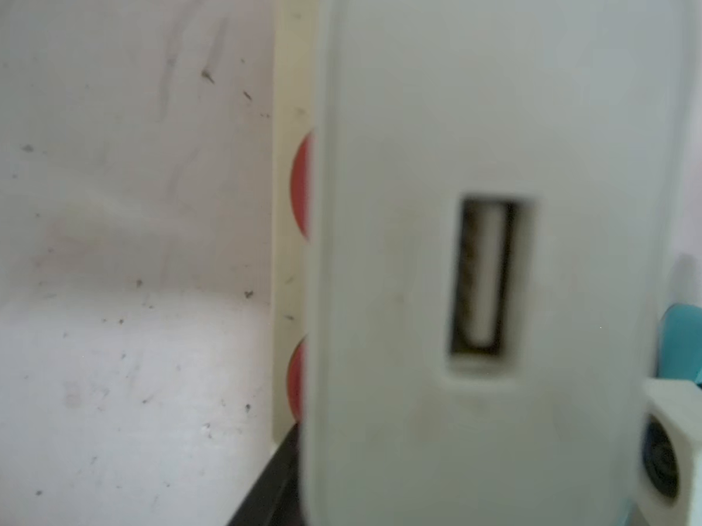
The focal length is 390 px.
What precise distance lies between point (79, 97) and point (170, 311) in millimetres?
53

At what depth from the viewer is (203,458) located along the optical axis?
0.428ft

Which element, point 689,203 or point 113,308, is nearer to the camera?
point 113,308

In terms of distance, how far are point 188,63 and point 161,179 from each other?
0.091ft

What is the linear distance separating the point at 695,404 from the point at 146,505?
6.26 inches

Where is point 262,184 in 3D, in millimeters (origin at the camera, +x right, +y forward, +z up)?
(-24, 113, 21)

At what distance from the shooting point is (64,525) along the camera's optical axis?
0.398 feet

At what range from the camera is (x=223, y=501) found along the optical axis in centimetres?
13.7

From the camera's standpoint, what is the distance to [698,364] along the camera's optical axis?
188 millimetres

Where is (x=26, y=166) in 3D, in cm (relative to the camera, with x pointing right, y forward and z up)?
(-7.2, 9.6, 2.1)

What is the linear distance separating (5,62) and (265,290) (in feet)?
0.246

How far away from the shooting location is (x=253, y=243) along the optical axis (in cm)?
11.7

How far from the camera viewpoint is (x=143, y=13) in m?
0.094

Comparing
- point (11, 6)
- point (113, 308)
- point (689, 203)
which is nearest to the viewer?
point (11, 6)

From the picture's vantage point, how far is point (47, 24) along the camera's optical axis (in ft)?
0.292

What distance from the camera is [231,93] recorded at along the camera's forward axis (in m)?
0.104

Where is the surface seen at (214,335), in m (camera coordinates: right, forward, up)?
(-0.038, 0.121, -0.019)

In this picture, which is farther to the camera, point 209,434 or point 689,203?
point 689,203

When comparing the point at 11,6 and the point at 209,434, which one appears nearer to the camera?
the point at 11,6

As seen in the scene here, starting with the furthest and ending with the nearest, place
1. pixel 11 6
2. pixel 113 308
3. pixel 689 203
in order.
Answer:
pixel 689 203
pixel 113 308
pixel 11 6

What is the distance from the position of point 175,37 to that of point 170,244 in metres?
0.049

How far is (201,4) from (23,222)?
0.063 meters

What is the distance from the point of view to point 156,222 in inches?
4.23
